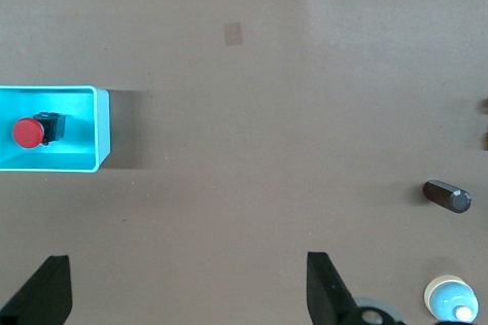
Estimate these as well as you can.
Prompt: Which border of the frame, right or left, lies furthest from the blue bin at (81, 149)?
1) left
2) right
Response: 2

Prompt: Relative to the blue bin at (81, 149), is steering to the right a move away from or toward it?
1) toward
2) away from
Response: 2

